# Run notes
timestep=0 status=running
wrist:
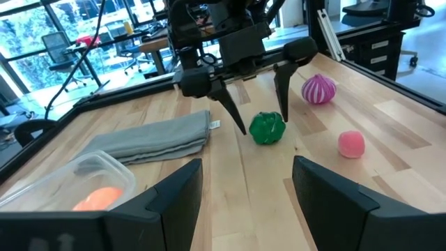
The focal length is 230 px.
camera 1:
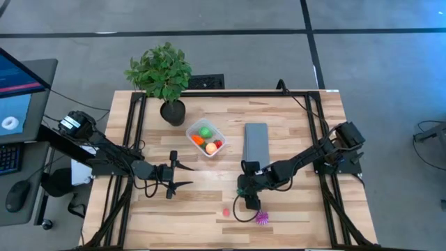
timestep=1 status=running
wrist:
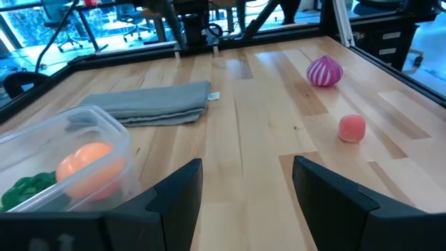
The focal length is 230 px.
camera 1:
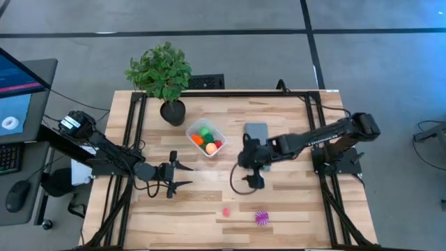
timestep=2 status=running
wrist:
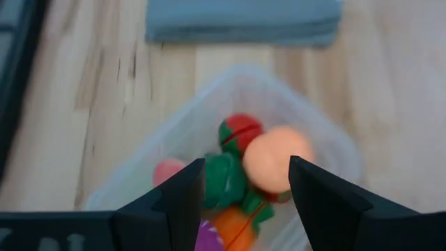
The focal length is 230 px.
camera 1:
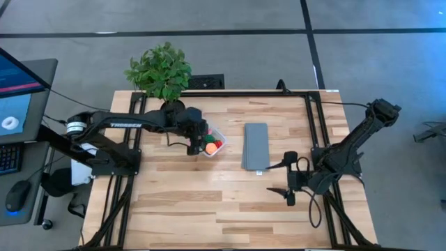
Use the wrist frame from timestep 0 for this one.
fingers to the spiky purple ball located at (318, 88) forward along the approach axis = 0.279 meters
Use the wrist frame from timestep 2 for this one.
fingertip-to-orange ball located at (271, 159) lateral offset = 0.024 meters to the right
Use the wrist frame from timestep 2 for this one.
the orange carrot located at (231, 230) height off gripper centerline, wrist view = 0.080 meters down
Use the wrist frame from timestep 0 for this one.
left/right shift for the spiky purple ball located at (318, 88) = 0.145 meters to the right
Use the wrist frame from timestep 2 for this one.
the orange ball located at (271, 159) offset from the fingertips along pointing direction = 0.052 meters
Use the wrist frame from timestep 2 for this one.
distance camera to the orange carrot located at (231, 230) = 0.177 meters
